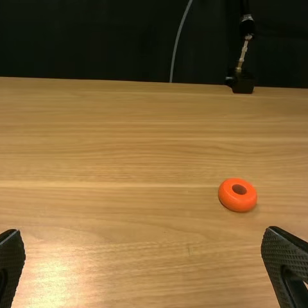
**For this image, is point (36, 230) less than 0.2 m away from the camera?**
no

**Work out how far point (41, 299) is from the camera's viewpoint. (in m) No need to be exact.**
approximately 0.19 m

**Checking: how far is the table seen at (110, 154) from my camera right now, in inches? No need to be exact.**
approximately 14 in

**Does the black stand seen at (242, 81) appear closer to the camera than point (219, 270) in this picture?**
no

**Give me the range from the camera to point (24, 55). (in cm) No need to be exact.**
approximately 61 cm

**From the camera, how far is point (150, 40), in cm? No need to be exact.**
approximately 63 cm

